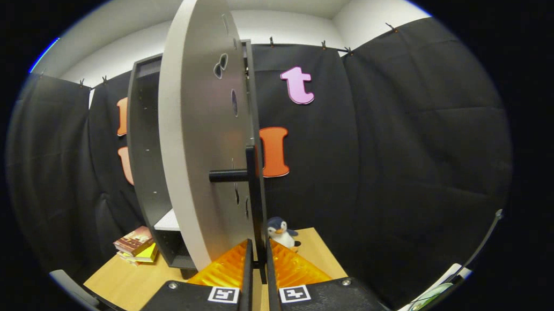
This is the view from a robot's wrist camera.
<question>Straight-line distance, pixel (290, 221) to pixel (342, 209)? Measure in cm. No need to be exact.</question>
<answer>37</answer>
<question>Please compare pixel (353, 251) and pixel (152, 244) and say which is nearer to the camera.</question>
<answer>pixel (152, 244)</answer>
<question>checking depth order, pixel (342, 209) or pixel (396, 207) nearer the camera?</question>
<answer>pixel (396, 207)</answer>
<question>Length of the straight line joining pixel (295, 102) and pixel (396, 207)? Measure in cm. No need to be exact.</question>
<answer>96</answer>
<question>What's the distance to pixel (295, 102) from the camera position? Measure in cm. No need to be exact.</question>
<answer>101</answer>
